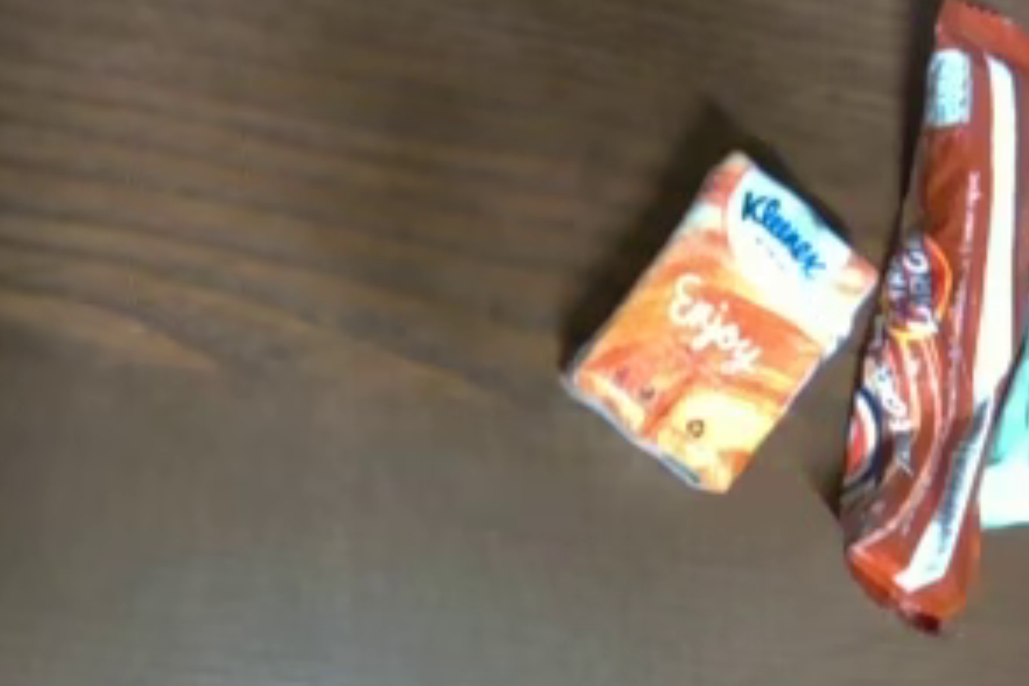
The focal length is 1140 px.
### If the fingers spread to 84 mm, is the brown snack bar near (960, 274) too wide for them? True or false?
False

### Determine whether the brown snack bar must move left or right to become horizontally centred in the image.
Left

